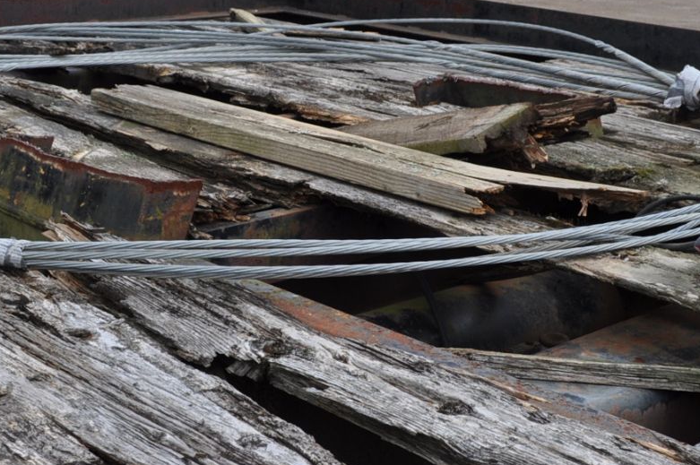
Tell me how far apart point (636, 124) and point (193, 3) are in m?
2.58

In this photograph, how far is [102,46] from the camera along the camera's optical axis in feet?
16.6

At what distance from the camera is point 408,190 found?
119 inches

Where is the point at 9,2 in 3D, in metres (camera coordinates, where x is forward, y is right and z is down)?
(5.30, -1.37, -0.92)

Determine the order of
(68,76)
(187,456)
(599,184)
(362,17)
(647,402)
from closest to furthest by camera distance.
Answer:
(187,456), (647,402), (599,184), (68,76), (362,17)

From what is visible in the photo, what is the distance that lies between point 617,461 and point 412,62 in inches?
126

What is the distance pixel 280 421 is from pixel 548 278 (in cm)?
103

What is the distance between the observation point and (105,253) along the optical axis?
2.54 meters

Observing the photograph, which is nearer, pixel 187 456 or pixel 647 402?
pixel 187 456

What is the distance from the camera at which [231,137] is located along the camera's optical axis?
3.45 meters

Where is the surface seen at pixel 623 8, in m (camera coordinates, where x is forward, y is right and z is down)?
(15.72, 3.28, -2.69)

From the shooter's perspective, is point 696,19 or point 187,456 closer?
point 187,456

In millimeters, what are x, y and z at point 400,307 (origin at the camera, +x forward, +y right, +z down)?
(2854, 110, 166)

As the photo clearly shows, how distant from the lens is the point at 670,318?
2.71 m

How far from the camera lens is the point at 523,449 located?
1.86m

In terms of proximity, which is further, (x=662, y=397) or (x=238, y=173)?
(x=238, y=173)

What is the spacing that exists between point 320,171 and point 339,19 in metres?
2.85

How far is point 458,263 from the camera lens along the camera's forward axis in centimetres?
252

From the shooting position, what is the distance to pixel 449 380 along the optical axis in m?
2.11

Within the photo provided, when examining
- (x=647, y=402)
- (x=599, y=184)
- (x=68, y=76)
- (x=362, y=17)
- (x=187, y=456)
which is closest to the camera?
(x=187, y=456)

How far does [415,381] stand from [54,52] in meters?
3.27

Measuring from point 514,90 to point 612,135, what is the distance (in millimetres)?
552

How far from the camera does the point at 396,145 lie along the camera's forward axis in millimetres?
3328
